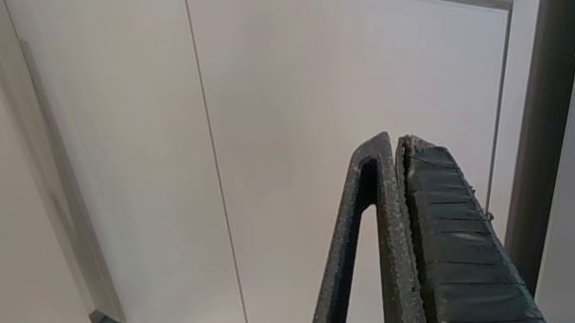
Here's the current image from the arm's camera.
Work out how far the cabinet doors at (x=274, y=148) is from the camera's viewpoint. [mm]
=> ~625 millimeters.
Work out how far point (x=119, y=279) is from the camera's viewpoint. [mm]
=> ~992 millimeters.
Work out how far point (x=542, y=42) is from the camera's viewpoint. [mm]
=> ~425 millimeters.
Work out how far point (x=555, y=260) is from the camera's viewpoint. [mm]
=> ~397 millimeters.
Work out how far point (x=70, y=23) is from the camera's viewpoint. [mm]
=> ~717 millimeters.
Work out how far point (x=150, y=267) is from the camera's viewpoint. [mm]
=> ~915 millimeters.
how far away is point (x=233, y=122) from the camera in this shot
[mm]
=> ~642 millimeters.
